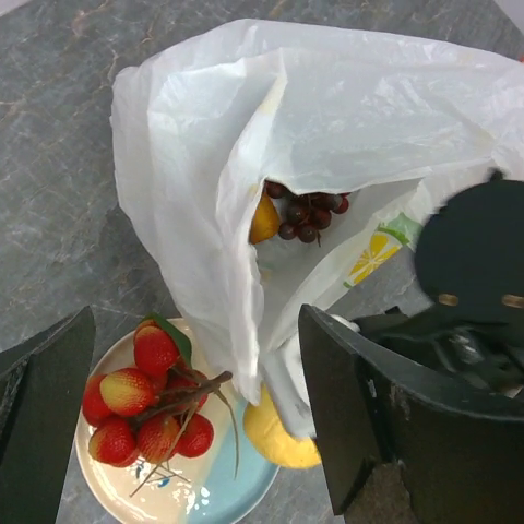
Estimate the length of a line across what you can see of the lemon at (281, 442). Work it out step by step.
Actual span ≈ 6.6 cm
Edge pixels: (248, 404), (303, 467)
Span in the image = √((303 − 248)² + (467 − 404)²) = 84 px
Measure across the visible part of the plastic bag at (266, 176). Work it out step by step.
Actual span ≈ 28.2 cm
Edge pixels: (157, 261), (440, 42)
Span in the image = √((440 − 157)² + (261 − 42)²) = 358 px
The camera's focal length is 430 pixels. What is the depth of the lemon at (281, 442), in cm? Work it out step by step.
Depth = focal length × actual span / span in the image = 430 × 6.6 / 84 = 33.8 cm
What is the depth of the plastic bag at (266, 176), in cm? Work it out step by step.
Depth = focal length × actual span / span in the image = 430 × 28.2 / 358 = 33.9 cm
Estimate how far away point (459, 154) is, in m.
0.326
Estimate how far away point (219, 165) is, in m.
0.334
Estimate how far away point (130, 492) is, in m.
0.407
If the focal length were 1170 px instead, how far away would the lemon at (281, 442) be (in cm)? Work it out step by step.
Depth = focal length × actual span / span in the image = 1170 × 6.6 / 84 = 91.9 cm
